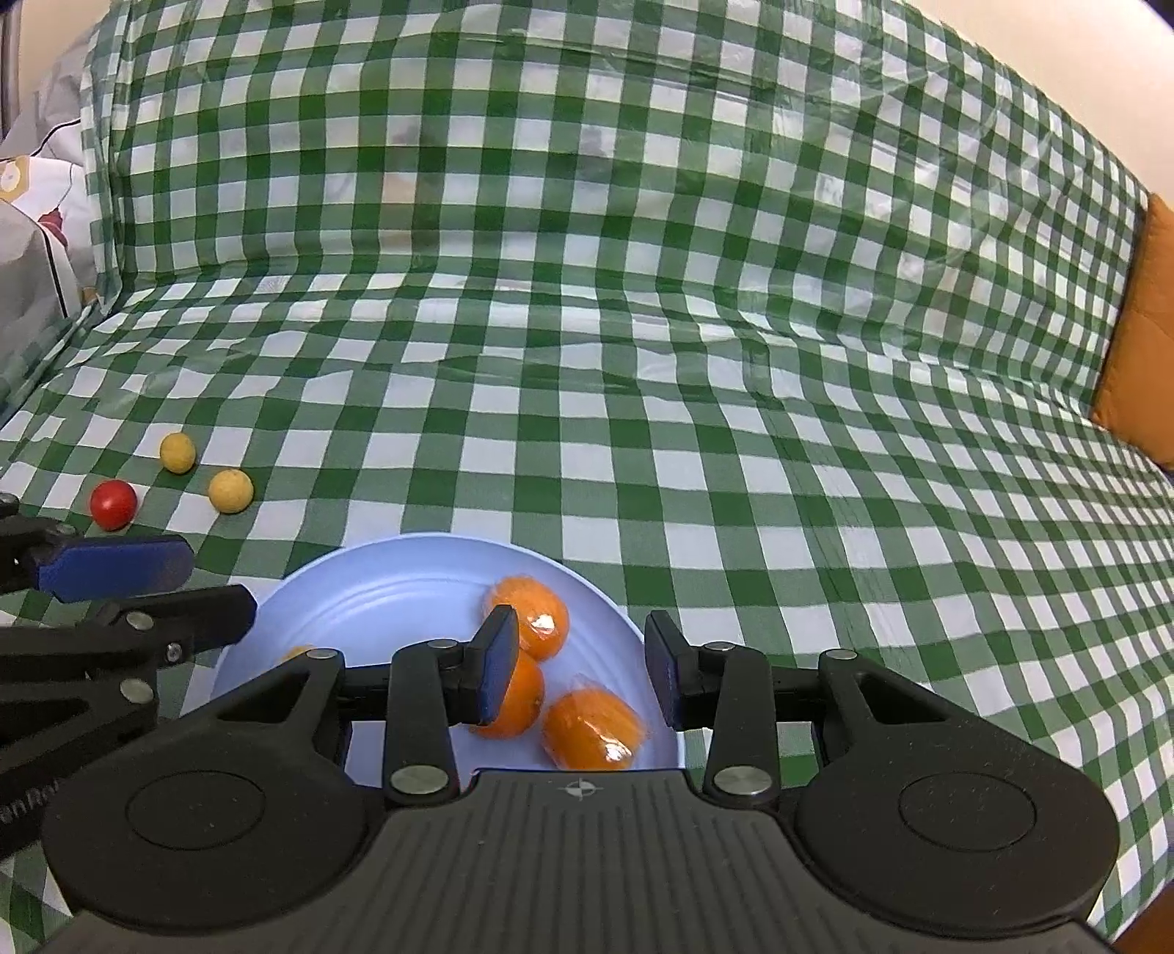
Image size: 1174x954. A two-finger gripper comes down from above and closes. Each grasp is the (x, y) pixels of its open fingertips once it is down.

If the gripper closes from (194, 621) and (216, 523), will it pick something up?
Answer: No

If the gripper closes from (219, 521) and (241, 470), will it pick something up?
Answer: Yes

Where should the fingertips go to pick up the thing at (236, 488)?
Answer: [[203, 495], [261, 492]]

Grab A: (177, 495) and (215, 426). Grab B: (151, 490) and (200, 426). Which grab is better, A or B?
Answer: B

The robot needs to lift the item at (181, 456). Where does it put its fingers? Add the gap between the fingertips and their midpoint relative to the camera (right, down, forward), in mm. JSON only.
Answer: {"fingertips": [[151, 475], [208, 440]], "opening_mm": 47, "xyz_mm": [-266, -24, 292]}

